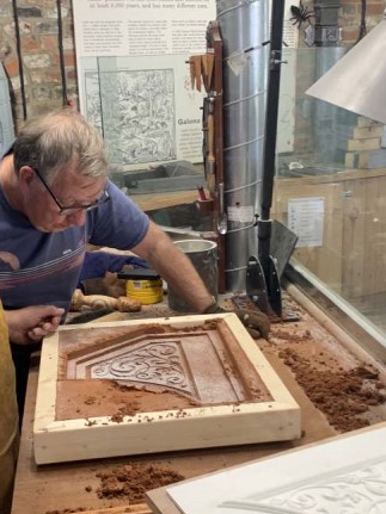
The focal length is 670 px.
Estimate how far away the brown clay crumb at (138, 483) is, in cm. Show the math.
Edges: (95, 476), (185, 477)
Physical size ≈ 16.8 cm
Apparent size = √((185 − 95)² + (477 − 476)²) = 90 px
Depth = focal length × physical size / apparent size = 670 × 16.8 / 90 = 125.1 cm
